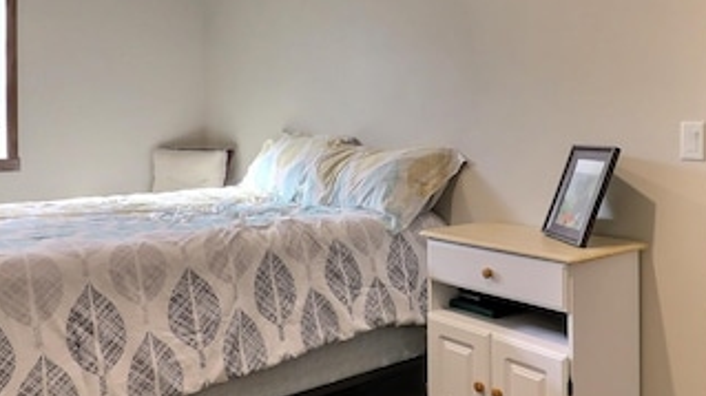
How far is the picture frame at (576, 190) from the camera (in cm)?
227.0
